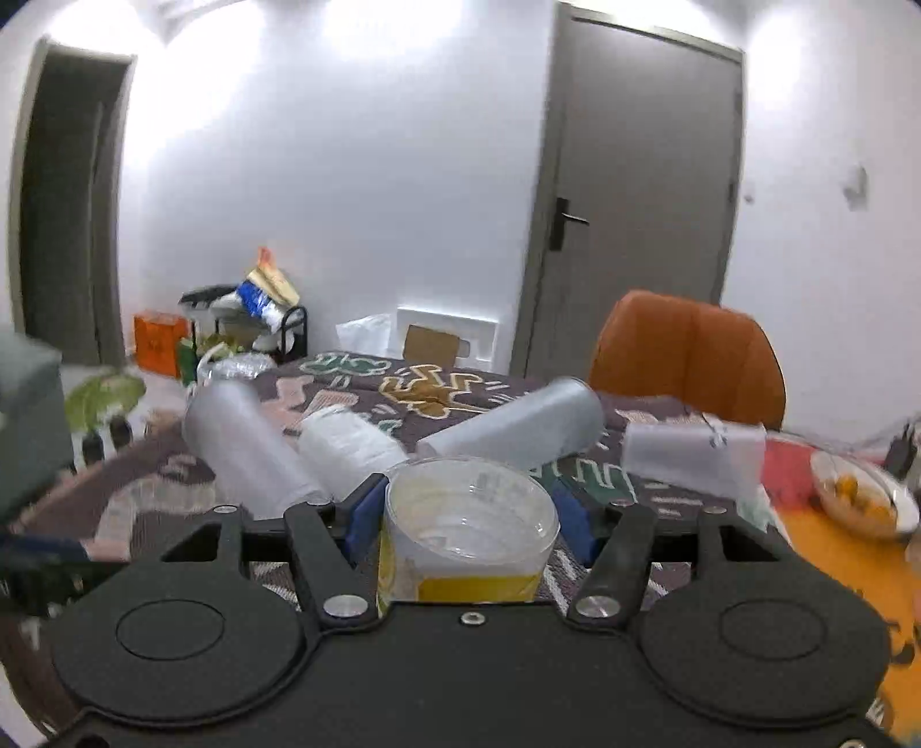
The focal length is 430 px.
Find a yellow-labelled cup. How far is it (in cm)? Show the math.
Position in the image: (466, 535)
Edges: (385, 528), (558, 531)
Size in the image = √((558 - 385)² + (531 - 528)²) = 173 px
Actual size ≈ 4.6 cm
Distance from the camera = focal length · actual size / size in the image = 430 · 4.6 / 173 = 11.4 cm
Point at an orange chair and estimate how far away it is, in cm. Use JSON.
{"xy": [685, 351], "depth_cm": 86.3}
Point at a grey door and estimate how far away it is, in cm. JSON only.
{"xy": [639, 190], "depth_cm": 158.4}
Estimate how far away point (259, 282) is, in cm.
183.6
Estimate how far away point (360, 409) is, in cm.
50.3
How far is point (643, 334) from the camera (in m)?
0.839
